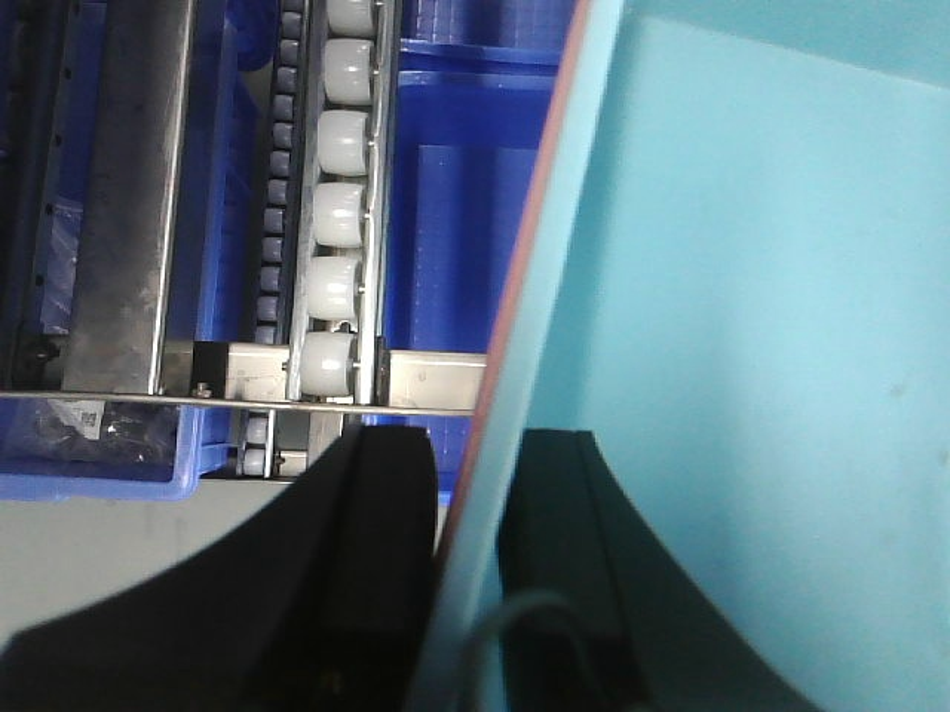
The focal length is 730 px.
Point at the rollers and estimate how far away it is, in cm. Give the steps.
Position in the image: (339, 223)
Edge pixels: (310, 196), (371, 201)
Size in pixels = sqrt((371 - 310)**2 + (201 - 196)**2) = 61 px
Actual size ~ 2.7 cm
Distance from the camera = focal length * actual size / size in pixels = 730 * 2.7 / 61 = 32.3 cm
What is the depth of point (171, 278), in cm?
30.5
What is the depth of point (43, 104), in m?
0.334
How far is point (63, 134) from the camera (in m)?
0.337
